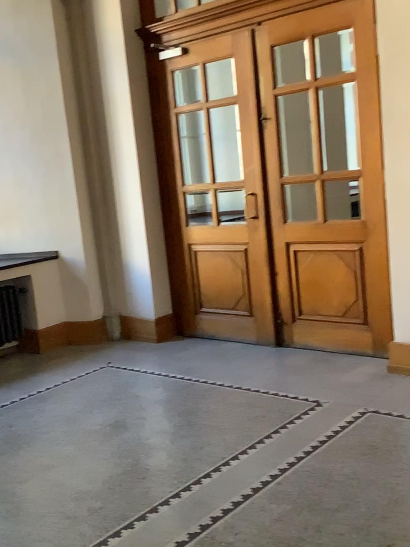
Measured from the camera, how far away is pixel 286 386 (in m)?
4.86

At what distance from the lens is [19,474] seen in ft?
12.5

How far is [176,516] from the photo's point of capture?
321 centimetres

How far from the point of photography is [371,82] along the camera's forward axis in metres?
4.93

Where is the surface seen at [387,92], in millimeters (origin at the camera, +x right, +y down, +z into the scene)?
(1230, -1217, 4704)

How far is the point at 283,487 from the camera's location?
3412mm

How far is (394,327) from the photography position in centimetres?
494

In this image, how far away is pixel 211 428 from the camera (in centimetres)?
424

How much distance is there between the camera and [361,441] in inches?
151

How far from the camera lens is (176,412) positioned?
4580 mm

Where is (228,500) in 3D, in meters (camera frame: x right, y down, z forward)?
(0.11, 1.08, 3.33)
